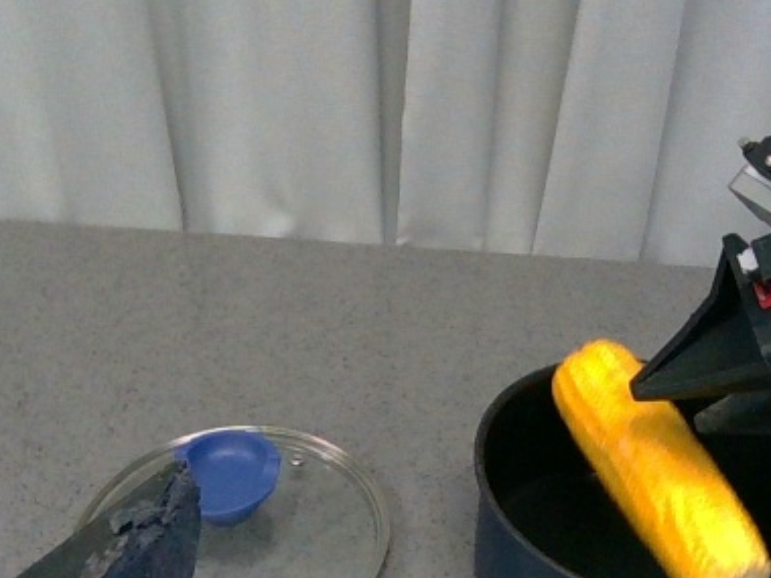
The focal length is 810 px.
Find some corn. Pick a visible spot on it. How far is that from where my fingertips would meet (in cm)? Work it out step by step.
Where the fingertips would meet: pixel (538, 491), depth ≈ 10.2 cm
Corn: pixel (644, 451), depth ≈ 35.5 cm
Ahead = object depth − fingertip depth = 35.5 − 10.2 = 25.3 cm
Right of the fingertips ≈ 7.2 cm
Down from the fingertips ≈ 2.8 cm
Distance = √(ahead² + right² + down²) = √(25.3² + 7.2² + 2.8²) = 26.5 cm
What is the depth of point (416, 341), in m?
0.61
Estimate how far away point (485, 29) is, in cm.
61.6
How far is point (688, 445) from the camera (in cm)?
35.6
